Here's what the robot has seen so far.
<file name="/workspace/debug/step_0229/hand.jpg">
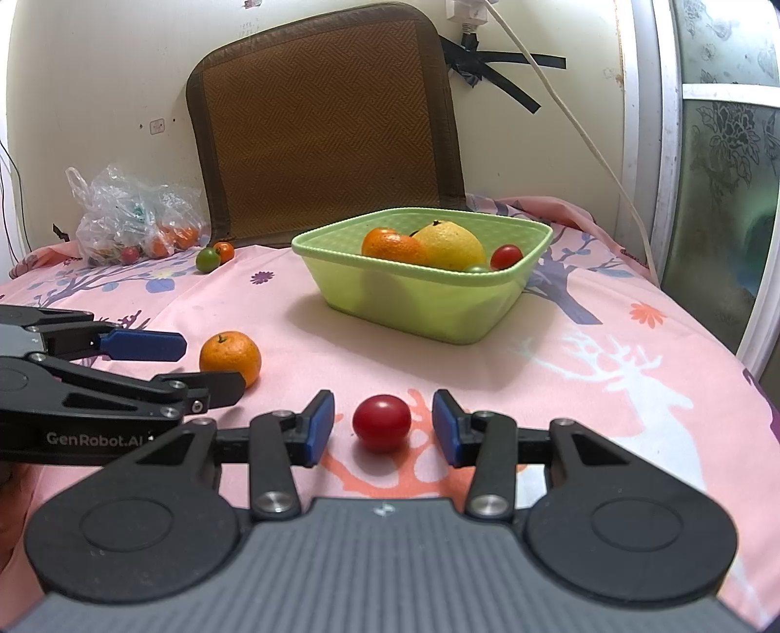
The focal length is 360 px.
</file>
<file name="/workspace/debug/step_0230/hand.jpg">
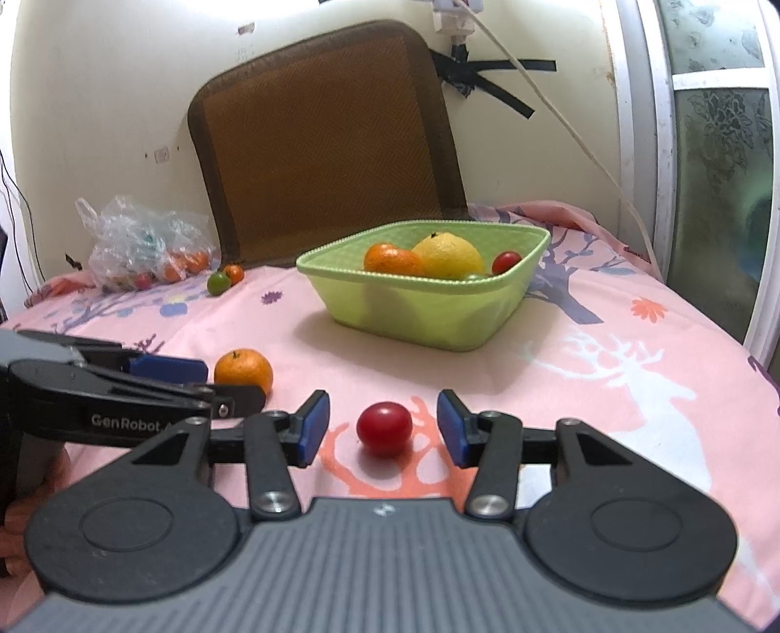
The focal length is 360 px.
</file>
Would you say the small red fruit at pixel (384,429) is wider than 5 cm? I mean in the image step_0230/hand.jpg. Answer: nope
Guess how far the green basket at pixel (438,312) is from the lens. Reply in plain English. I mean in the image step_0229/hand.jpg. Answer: The camera is separated from the green basket at pixel (438,312) by 21.2 cm.
